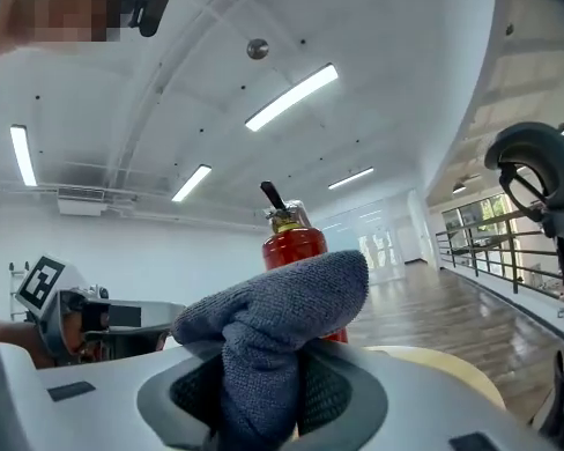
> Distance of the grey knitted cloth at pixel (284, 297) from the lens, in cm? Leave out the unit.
6.7
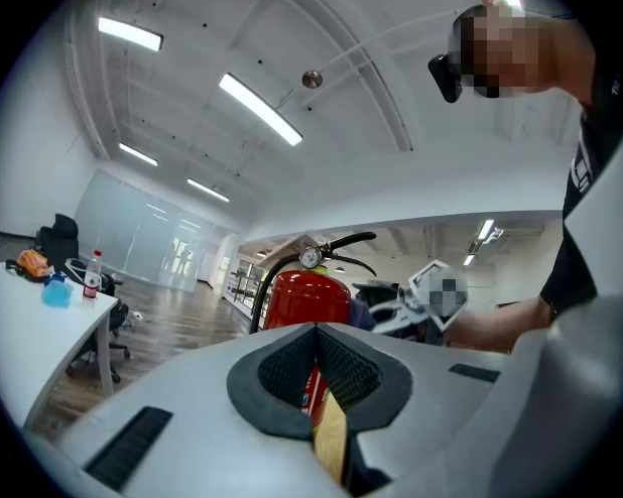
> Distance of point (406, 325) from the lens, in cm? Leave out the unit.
17.2
